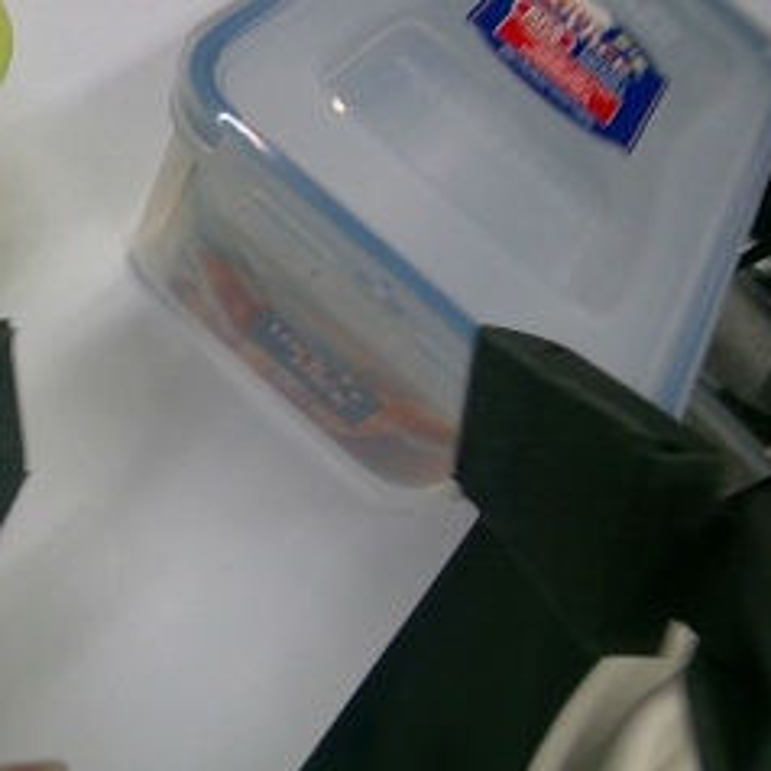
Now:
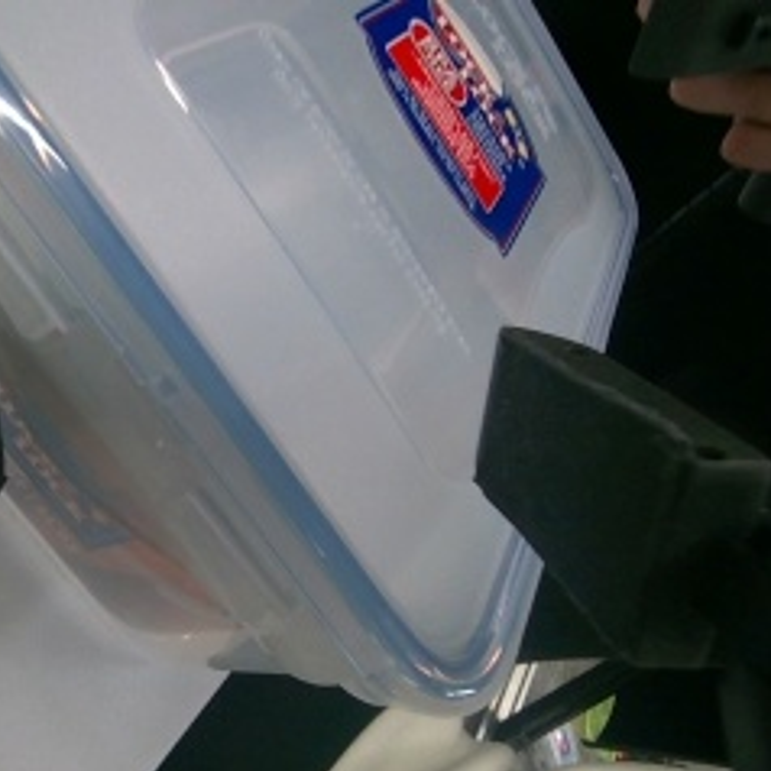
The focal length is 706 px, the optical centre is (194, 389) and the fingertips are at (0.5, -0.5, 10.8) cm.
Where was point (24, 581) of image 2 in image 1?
[307, 466]
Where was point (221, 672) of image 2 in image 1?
[472, 513]
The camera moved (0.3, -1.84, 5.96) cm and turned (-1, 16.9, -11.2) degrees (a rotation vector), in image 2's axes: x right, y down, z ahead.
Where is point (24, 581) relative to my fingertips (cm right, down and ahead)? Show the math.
Same point in image 1: (307, 466)
Lens distortion: small
Without the rotation = (307, 466) rotated by (1, -16.9, 11.2) degrees = (83, 454)
Shift in y = 454 - 581 = -127 px
Pixels from centre = 454 - 389 = 65 px
Depth = (focal length × move down - pixels from centre × move ahead) / shift = (706 × (-1.84) - 65 × 5.96) / (-127) = (-1299.04 - 387.4) / (-127) = -1686.44 / (-127) = 13.3 cm
Right of the camera = (x - centre x) × depth / focal length = (24 - 194) × 13.3 / 706 = -3.2 cm
Down from the camera = (y - centre y) × depth / focal length = (581 - 389) × 13.3 / 706 = 3.6 cm
Offset = (right, down, depth) - fingertips = (-3.2, 3.6, 13.3) - (0.5, -0.5, 10.8) = (-3.7, 4.1, 2.5) cm
Would the fingertips close on that exact spot? no
